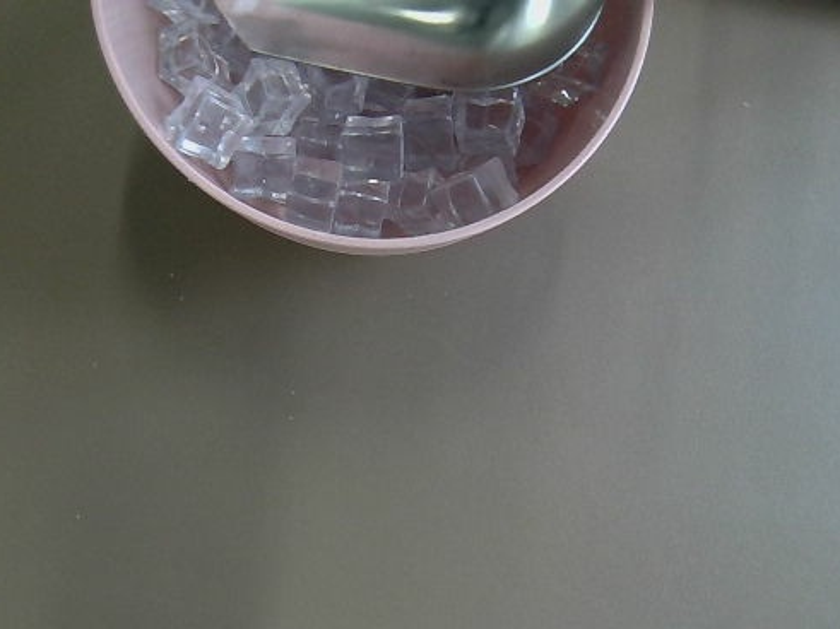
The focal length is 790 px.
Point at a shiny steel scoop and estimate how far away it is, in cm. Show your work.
Location: (437, 43)
Edge pixels: (248, 44), (579, 44)
Size in pixels = 579 − 248 = 331 px
Physical size ≈ 12.6 cm
Depth = focal length × physical size ÷ size in pixels = 790 × 12.6 ÷ 331 = 30.1 cm
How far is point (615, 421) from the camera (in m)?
0.371
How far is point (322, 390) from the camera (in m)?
0.364
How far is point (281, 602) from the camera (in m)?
0.355
